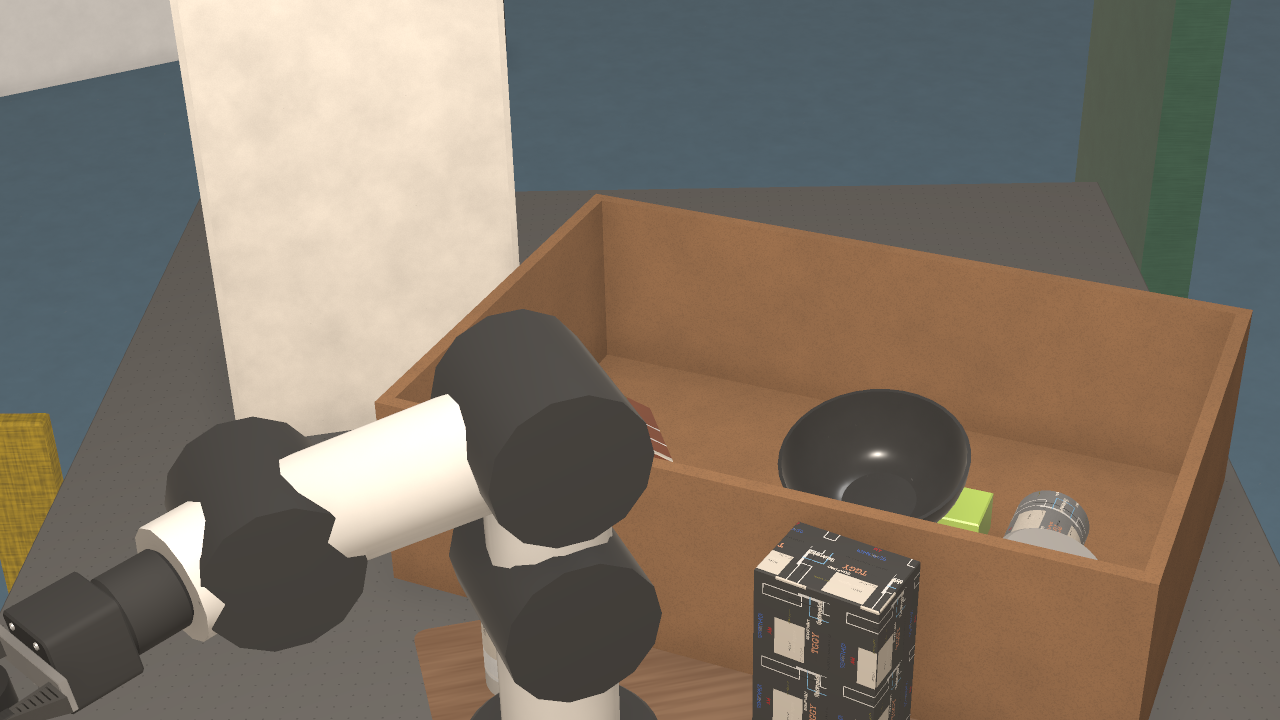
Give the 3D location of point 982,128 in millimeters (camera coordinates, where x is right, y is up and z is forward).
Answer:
(774, 523, 4212)

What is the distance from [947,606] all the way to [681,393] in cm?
50.8

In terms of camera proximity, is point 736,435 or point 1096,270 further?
point 1096,270

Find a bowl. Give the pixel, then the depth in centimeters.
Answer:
[879,453], 157.1 centimeters

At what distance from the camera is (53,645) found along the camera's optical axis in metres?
1.10

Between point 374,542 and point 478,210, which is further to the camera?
point 478,210

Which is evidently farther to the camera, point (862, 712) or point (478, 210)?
point (478, 210)

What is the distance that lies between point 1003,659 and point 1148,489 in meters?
0.37

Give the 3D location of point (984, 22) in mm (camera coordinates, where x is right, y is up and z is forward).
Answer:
(884, 866, 4787)

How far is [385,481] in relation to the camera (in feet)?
3.80

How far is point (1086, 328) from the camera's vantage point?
159.6cm

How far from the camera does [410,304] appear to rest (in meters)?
1.68

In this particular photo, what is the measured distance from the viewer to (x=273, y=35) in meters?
1.52

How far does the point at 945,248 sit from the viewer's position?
6.600ft

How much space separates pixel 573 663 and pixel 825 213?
0.99m

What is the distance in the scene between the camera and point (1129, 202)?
2.54 m

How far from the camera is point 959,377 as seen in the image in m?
1.67

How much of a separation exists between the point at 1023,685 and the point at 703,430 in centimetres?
47.6
